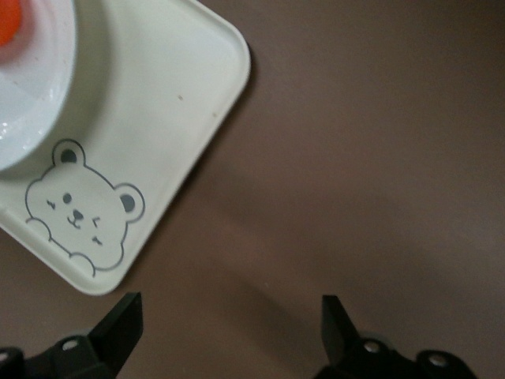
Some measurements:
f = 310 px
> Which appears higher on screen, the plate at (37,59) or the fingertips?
the plate at (37,59)
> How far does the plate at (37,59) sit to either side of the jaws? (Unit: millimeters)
173 mm to the left
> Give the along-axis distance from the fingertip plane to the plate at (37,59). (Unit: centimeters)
11.5 cm
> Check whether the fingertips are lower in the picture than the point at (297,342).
no
